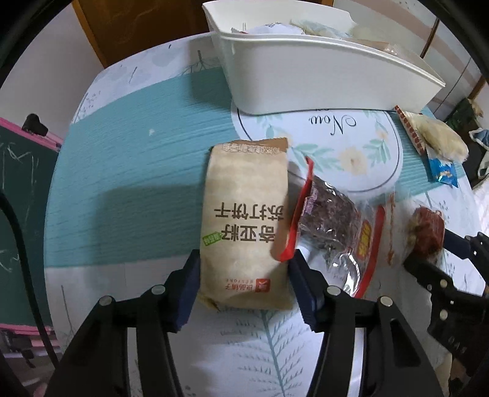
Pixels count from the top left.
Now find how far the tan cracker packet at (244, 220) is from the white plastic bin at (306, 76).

123 mm

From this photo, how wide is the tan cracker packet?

56 mm

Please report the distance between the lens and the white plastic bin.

118 mm

